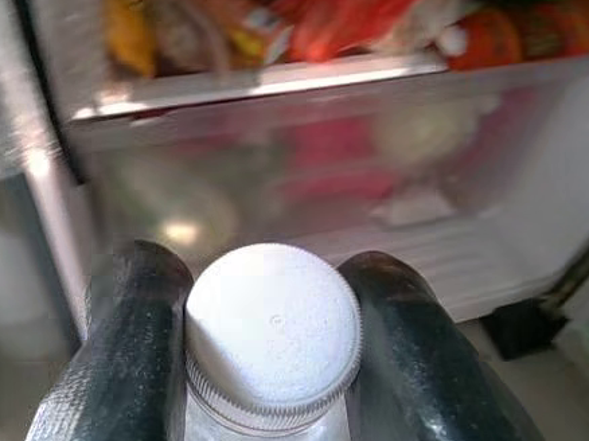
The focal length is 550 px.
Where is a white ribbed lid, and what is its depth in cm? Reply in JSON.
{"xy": [272, 322], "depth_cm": 8.1}
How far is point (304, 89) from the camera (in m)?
0.512
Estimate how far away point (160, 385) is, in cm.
6.4
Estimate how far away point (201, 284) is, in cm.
8.5
